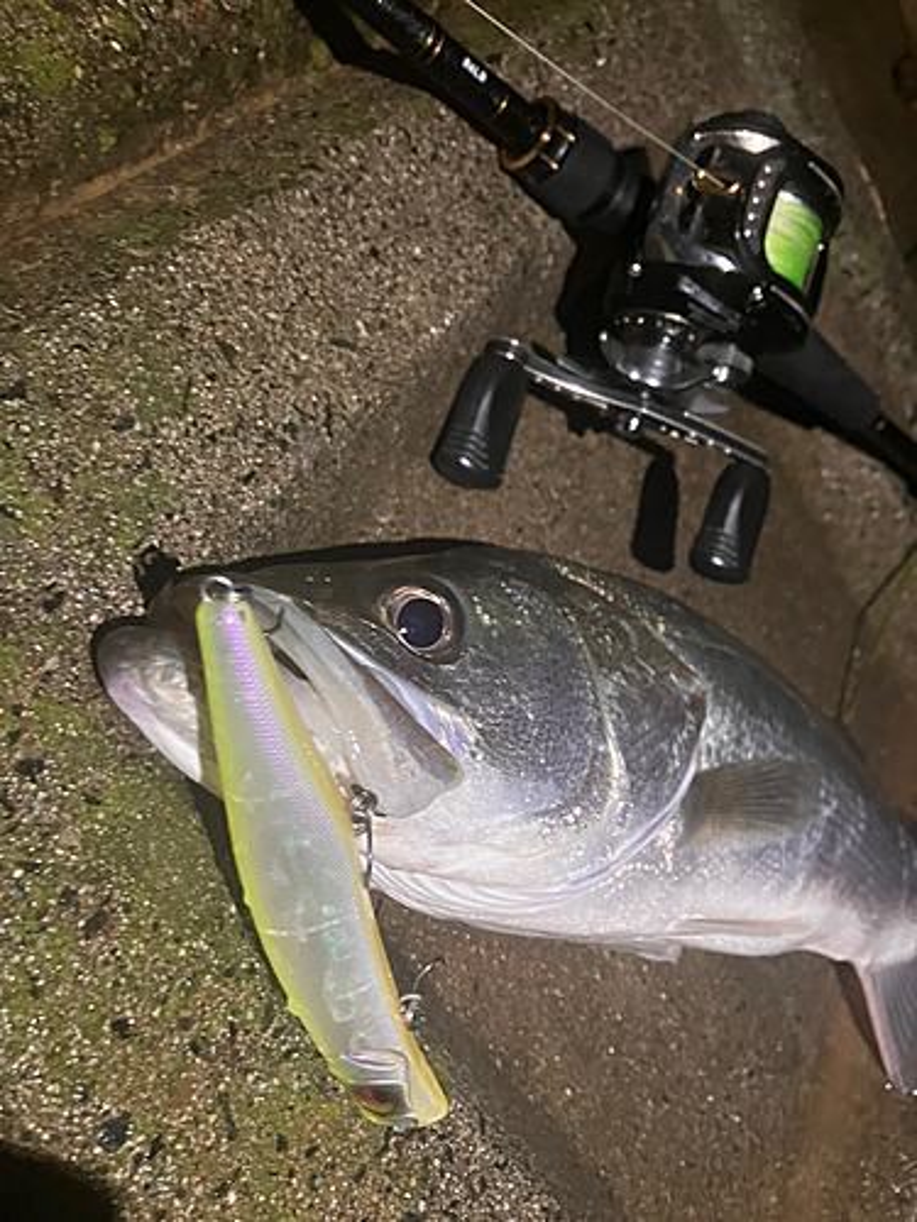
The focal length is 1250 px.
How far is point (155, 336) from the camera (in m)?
0.324
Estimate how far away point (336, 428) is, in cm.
35.2
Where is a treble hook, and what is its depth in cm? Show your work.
Location: (365, 819)
Edges: (360, 785), (368, 888)
Span in pixels = sqrt((368 - 360)^2 + (888 - 785)^2) = 103 px
Physical span ≈ 2.3 cm
Distance = focal length * physical span / span in pixels = 1250 * 2.3 / 103 = 27.9 cm
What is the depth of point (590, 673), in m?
0.323
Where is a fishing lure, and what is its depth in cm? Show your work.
Location: (304, 871)
Edges: (206, 587), (397, 1125)
Span in pixels = sqrt((397 - 206)^2 + (1125 - 587)^2) = 571 px
Physical span ≈ 12.4 cm
Distance = focal length * physical span / span in pixels = 1250 * 12.4 / 571 = 27.1 cm
